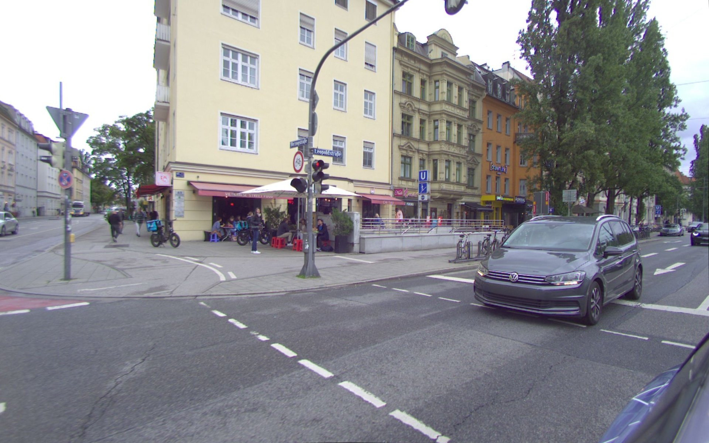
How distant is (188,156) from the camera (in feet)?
62.3

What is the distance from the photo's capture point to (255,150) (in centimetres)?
2146

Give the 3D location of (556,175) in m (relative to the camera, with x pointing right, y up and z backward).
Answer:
(17.40, 3.42, -30.82)

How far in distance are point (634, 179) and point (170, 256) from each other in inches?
1624

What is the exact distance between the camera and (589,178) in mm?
31872

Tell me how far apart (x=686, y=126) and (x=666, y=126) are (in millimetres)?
3135

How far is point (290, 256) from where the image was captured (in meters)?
13.0

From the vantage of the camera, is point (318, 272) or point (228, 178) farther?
point (228, 178)

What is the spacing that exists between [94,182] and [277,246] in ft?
180

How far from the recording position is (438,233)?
17.9 m

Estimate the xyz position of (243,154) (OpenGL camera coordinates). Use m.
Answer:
(-6.05, 3.43, -20.91)

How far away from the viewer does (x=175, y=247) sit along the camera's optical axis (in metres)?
15.8

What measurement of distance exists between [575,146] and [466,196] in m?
9.98

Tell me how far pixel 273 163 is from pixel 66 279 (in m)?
14.4

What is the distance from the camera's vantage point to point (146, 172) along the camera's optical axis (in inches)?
2026

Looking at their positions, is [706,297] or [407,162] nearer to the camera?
[706,297]

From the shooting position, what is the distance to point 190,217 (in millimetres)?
18996

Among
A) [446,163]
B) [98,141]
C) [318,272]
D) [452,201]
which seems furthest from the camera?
[98,141]

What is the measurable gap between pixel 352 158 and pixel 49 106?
19187 millimetres

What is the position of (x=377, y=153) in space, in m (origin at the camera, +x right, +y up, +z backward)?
(2.12, 4.67, -27.87)

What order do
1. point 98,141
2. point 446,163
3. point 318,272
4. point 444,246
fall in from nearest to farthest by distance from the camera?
point 318,272 → point 444,246 → point 446,163 → point 98,141

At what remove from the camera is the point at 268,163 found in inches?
864

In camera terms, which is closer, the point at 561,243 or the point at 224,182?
the point at 561,243
